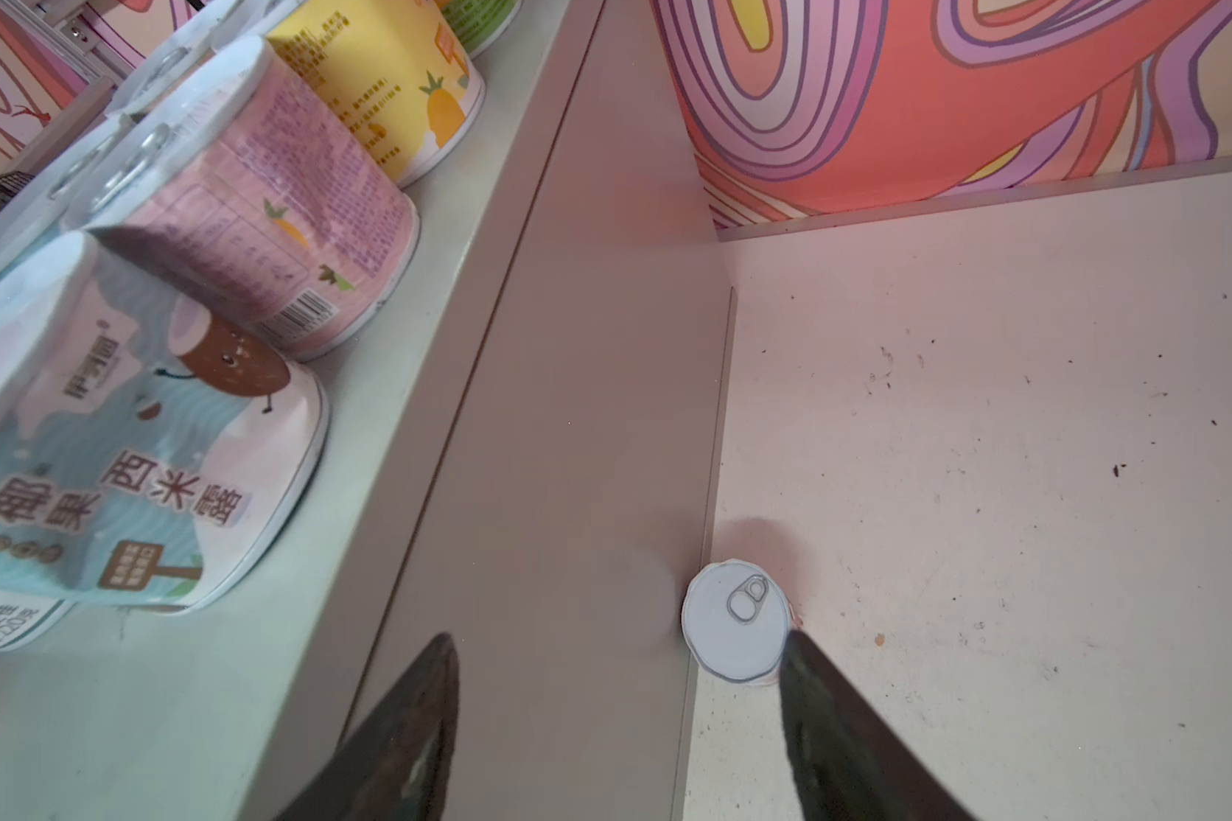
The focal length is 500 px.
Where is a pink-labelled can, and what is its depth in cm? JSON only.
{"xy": [237, 196], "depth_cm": 13.2}
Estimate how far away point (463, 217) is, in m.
0.17
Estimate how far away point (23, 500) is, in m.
0.10
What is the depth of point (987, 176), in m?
0.50
